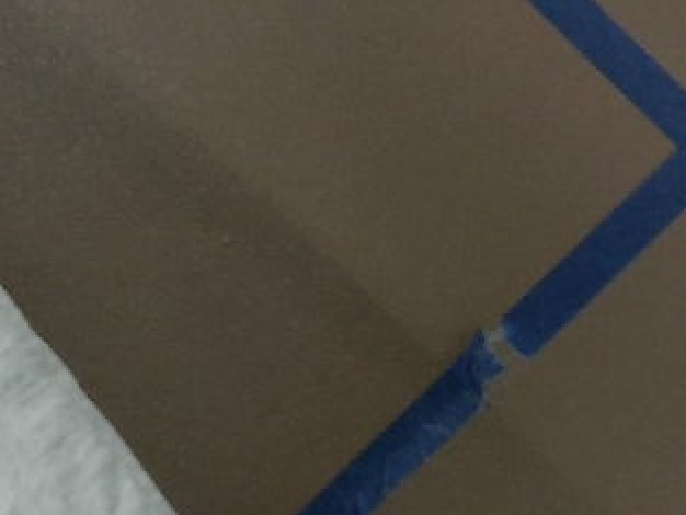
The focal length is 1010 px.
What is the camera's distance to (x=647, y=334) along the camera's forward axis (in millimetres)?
213

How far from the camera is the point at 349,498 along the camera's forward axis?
0.663 ft

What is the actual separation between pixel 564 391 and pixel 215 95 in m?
0.10

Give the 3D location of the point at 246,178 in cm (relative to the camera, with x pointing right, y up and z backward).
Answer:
(-2.0, 1.7, -21.2)

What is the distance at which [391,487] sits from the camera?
203 mm

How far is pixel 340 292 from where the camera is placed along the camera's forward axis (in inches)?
8.25

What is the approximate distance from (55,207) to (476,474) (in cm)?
10.2

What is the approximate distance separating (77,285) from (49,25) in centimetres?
5.7

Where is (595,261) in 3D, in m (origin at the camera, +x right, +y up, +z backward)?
(0.052, -0.001, -0.215)

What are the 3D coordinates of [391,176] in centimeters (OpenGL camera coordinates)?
(1.0, 1.7, -21.5)

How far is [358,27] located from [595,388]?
0.296ft

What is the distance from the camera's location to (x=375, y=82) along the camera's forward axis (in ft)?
0.72

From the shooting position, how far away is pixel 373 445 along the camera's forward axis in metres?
0.20

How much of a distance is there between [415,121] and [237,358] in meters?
0.06

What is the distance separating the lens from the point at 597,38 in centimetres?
22.3

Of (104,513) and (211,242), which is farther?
(211,242)

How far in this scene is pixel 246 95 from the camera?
216mm

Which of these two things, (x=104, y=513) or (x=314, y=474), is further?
(x=314, y=474)

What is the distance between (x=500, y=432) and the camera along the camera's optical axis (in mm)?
207

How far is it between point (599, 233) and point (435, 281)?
36mm
